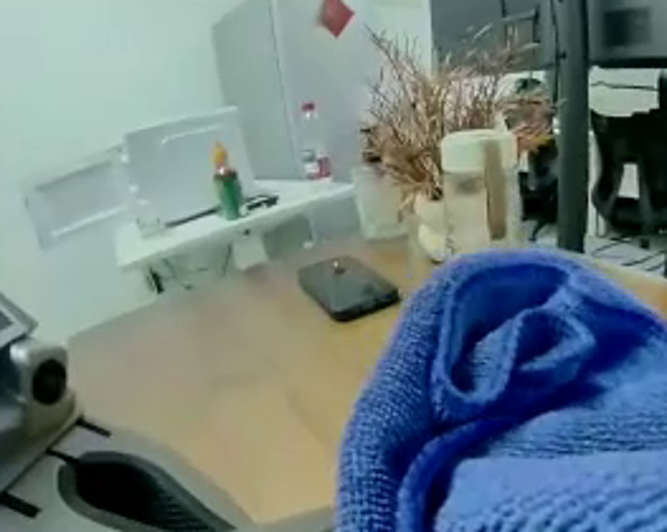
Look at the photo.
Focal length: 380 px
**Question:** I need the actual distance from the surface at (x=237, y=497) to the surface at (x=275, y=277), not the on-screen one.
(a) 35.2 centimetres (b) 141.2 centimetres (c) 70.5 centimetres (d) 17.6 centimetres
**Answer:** (a)

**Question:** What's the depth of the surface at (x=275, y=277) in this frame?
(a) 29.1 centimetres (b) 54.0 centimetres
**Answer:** (b)

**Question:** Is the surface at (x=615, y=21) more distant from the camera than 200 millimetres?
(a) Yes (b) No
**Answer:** (a)

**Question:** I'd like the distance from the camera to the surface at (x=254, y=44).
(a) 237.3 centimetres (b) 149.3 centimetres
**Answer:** (b)

